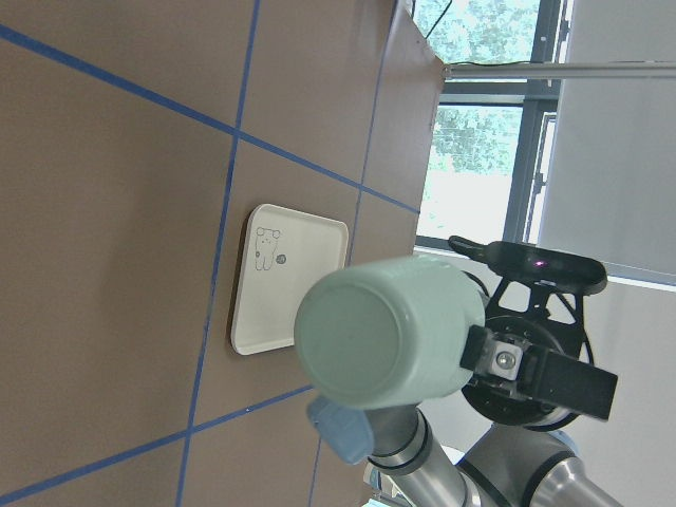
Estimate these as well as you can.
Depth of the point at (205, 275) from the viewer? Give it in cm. Depth: 63.1 cm.
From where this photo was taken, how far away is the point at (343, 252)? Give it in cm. About 96.4 cm.
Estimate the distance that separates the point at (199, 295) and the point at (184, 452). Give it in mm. My estimate is 214 mm.
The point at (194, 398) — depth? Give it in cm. I'd estimate 65.3 cm.
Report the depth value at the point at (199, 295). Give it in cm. That's 62.7 cm.
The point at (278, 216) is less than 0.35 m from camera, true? No.
